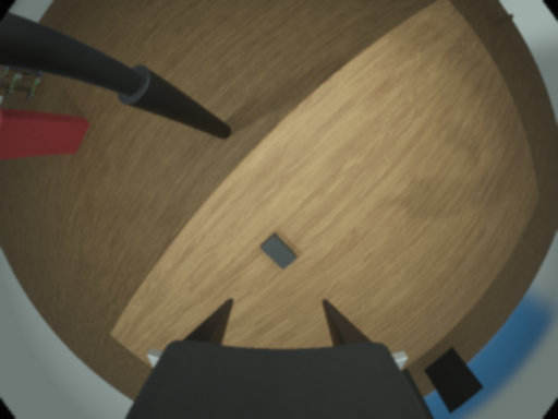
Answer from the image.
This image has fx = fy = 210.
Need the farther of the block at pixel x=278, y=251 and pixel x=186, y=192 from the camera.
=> pixel x=186, y=192
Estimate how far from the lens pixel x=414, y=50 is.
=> 30.2 cm
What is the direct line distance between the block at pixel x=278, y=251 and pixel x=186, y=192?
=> 97.7 cm
